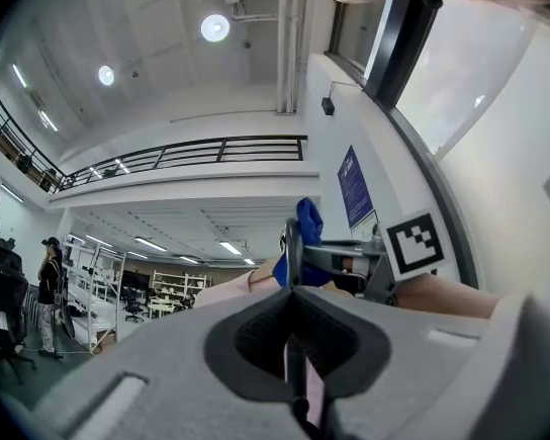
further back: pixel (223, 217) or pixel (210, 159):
pixel (223, 217)
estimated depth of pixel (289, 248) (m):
0.2
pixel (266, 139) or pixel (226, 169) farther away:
pixel (266, 139)
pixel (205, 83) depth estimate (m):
2.6
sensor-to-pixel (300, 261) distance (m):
0.2
